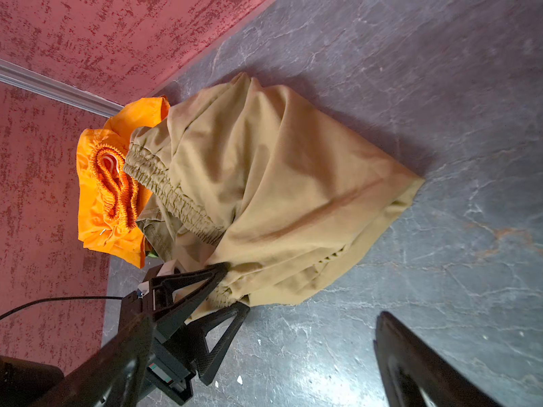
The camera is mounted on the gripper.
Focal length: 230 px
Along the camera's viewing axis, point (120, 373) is 76 mm out.
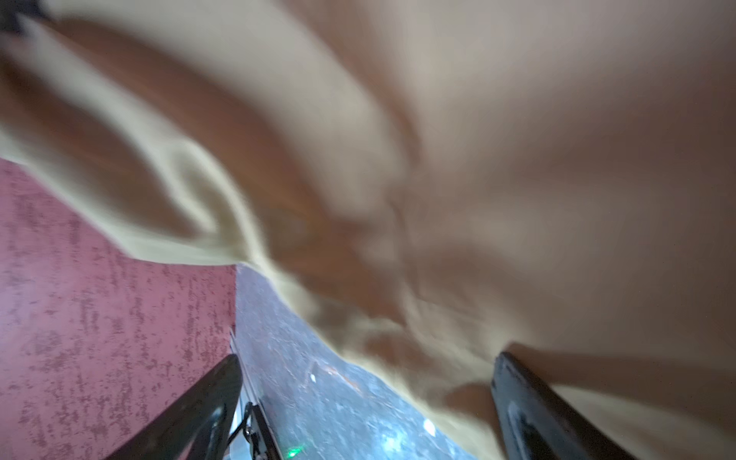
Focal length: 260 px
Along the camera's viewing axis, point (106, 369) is 459 mm out.
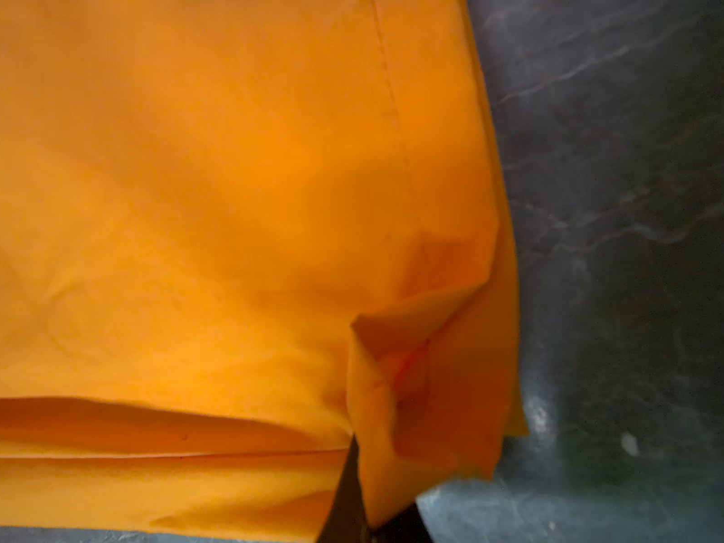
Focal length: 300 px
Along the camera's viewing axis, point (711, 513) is 80 mm out.
